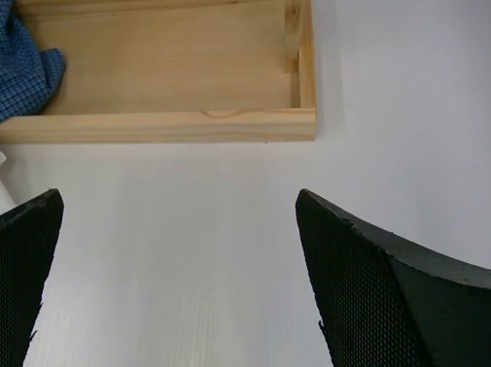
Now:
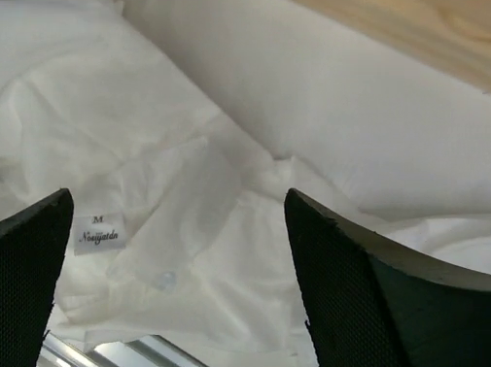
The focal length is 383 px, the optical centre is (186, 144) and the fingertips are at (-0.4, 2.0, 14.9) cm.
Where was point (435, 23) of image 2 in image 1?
[202, 118]
